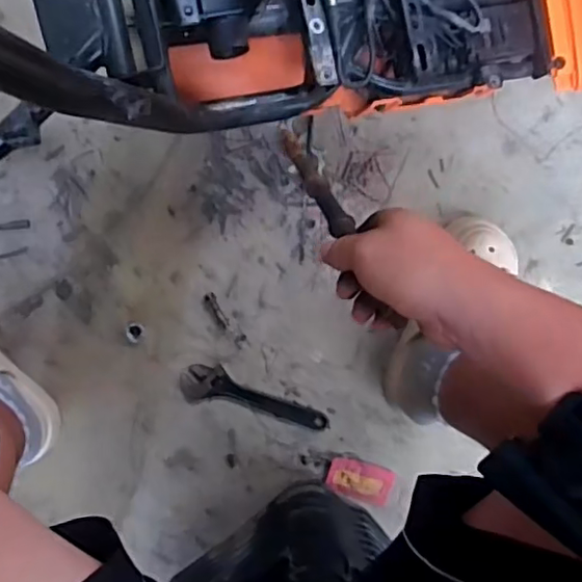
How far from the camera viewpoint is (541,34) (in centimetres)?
72.5

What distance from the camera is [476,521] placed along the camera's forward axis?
0.448m

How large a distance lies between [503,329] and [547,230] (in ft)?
1.879

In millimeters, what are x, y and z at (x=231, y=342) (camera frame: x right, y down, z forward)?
(-77, 67, 804)

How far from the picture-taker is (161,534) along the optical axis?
0.813m

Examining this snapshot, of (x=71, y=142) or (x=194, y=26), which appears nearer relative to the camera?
(x=194, y=26)

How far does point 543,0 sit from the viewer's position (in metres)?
0.710

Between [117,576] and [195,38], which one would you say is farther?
[195,38]

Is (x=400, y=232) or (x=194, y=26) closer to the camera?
(x=400, y=232)

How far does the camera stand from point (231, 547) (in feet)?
2.479

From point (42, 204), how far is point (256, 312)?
0.296 meters

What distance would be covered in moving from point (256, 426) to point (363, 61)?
0.468m

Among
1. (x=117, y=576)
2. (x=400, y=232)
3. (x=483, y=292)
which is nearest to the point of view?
(x=483, y=292)

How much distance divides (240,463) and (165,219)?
1.087ft

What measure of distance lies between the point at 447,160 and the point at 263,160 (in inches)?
9.53

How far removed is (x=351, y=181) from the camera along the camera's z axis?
0.802 metres

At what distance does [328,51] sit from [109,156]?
31.0 cm

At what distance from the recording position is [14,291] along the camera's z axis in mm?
770

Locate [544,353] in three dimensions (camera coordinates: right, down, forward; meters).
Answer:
(0.131, 0.033, 0.322)

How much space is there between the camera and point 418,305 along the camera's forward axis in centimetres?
36.3

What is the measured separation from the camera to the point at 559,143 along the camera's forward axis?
83.2cm

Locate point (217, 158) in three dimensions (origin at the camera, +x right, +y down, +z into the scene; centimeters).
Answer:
(-9.2, -16.7, 78.4)

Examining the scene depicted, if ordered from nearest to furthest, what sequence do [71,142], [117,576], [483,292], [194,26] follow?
1. [483,292]
2. [117,576]
3. [194,26]
4. [71,142]
